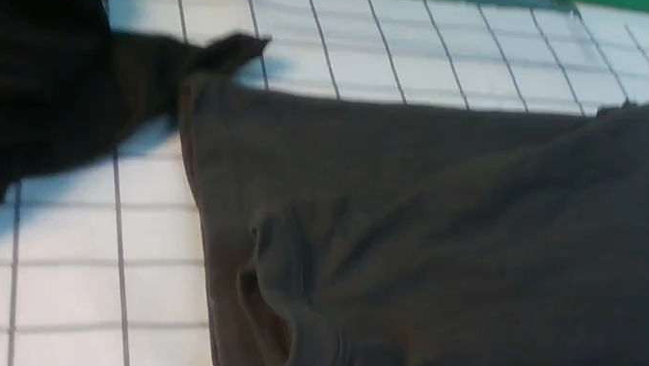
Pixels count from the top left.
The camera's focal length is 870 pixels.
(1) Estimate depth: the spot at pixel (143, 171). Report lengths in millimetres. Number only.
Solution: 494
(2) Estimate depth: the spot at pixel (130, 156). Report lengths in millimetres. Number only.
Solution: 501
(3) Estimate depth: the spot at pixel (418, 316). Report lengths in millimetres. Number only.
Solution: 410
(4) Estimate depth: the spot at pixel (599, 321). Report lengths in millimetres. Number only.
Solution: 433
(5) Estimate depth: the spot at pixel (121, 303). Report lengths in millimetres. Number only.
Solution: 424
